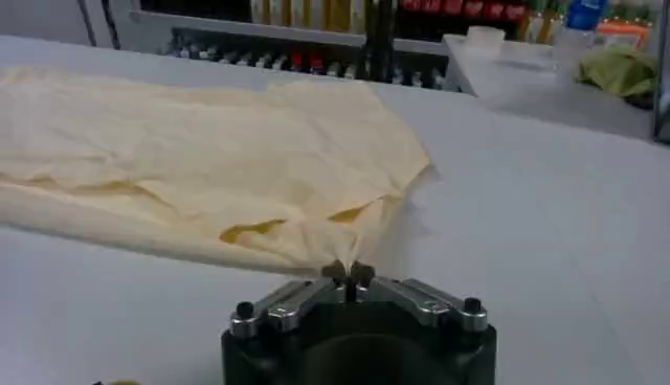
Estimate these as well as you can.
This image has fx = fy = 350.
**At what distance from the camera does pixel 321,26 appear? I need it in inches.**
49.7 inches.

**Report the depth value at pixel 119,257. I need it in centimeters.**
24.0 centimeters.

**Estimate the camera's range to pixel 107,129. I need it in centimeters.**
38.2 centimeters.

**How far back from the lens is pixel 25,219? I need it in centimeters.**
26.2 centimeters.

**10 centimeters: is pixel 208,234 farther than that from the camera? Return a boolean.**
True

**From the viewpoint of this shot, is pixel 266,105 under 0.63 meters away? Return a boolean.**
True

